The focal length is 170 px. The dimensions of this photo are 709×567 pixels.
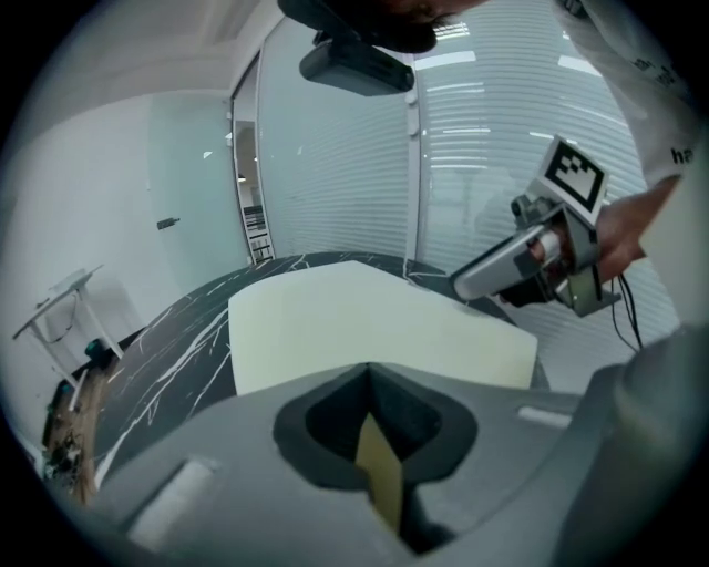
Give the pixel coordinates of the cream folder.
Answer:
(355, 321)

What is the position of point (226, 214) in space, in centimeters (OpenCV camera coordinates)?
(-146.5, -72.5, 146.6)

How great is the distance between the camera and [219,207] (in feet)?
4.538

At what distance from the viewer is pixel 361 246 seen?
25.78 inches

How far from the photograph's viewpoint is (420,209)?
17.72 inches

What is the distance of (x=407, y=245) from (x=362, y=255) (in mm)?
151

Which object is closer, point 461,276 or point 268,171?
point 461,276

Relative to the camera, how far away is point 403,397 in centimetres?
6.4

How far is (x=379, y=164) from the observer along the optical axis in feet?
1.553

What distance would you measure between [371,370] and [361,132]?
2.174ft

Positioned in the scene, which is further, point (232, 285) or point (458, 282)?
point (232, 285)

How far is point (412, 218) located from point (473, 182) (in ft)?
0.634

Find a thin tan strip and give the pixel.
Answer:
[381,471]

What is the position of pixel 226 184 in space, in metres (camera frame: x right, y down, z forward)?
(-1.442, -1.035, 1.361)

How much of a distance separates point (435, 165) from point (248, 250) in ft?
6.959

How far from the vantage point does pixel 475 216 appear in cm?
36.9

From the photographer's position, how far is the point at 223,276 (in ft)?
1.551

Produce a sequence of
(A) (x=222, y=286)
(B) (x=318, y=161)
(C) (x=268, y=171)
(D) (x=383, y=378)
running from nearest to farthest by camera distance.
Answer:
(D) (x=383, y=378)
(A) (x=222, y=286)
(B) (x=318, y=161)
(C) (x=268, y=171)

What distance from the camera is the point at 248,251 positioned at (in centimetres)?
180.5
